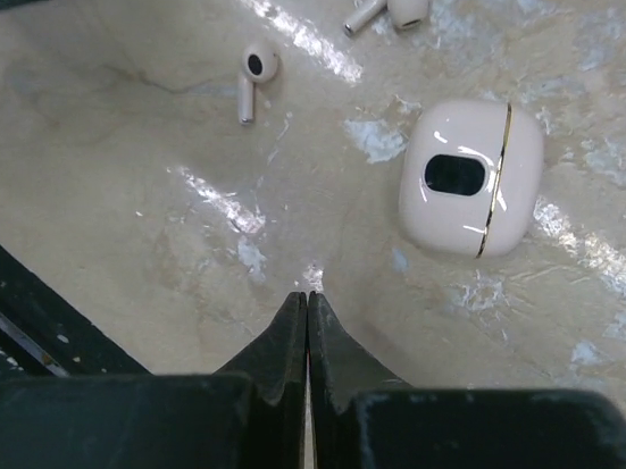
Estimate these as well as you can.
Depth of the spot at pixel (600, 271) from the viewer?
6.3 in

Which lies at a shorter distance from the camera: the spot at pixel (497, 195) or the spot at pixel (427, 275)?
the spot at pixel (497, 195)

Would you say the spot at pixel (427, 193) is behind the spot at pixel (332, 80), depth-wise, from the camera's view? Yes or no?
no

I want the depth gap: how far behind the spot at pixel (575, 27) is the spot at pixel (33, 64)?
1.7 in

